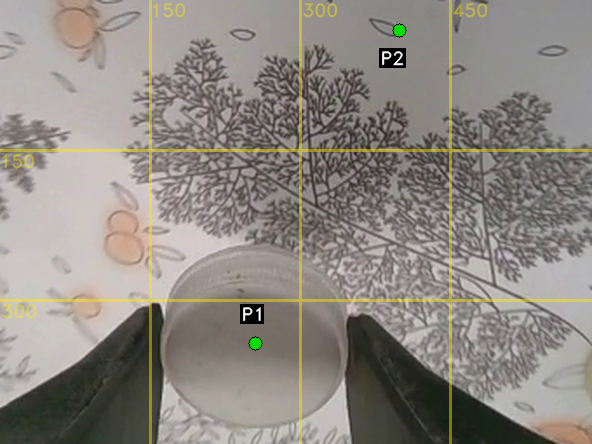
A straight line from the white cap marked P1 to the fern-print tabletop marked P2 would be 8 centimetres long.
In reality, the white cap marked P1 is 4 centimetres wide.
